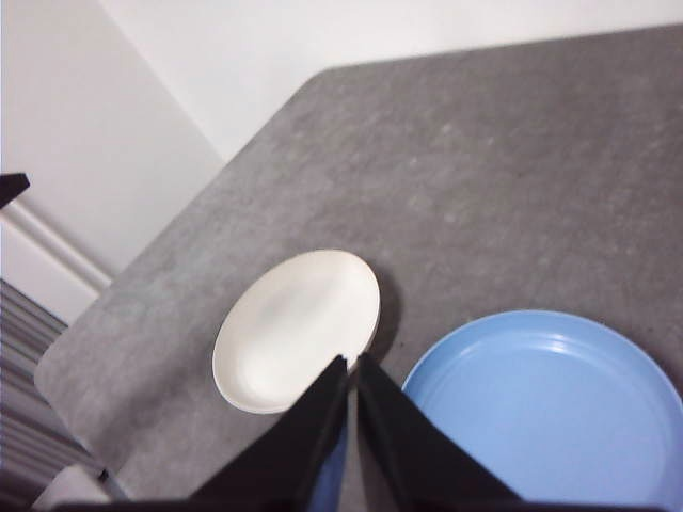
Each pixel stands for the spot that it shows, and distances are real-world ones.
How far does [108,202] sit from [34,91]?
0.325m

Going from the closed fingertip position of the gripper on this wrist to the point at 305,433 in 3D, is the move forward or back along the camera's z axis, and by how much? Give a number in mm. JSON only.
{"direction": "back", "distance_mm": 40}

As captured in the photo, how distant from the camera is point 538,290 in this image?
1.421 feet

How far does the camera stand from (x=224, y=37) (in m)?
1.109

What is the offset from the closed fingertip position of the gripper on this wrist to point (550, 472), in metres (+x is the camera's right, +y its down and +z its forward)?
(0.136, 0.120, 0.209)

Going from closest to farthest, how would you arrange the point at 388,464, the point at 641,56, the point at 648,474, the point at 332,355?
the point at 388,464 < the point at 648,474 < the point at 332,355 < the point at 641,56

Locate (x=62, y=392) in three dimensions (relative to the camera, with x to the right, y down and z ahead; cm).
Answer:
(-38.7, 18.6, 65.0)

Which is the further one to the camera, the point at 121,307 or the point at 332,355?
the point at 121,307

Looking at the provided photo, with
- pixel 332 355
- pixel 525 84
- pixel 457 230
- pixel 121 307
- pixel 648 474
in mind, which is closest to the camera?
pixel 648 474

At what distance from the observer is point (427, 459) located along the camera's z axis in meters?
0.075

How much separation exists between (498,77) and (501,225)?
0.299 metres

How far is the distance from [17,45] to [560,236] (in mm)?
1262

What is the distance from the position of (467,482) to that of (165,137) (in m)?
1.527

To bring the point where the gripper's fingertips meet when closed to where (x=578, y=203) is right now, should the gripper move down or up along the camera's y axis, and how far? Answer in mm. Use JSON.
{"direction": "up", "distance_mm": 80}

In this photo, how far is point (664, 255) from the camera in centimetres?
40.3

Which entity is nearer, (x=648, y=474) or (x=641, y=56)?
(x=648, y=474)

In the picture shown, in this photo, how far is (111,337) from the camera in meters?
0.686

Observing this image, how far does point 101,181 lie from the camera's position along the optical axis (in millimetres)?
1329

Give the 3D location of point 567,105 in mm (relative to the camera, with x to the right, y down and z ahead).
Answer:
(262, -181, 585)

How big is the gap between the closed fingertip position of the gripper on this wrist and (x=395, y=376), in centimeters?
32.8

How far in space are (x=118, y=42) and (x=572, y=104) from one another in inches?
46.72

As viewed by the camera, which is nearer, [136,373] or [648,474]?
[648,474]

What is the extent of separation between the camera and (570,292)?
41.9 centimetres

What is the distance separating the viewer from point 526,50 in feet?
2.324

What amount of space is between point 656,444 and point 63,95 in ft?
4.540

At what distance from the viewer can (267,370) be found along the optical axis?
50.3cm

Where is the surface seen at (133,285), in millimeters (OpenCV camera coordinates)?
(-338, 49, 756)
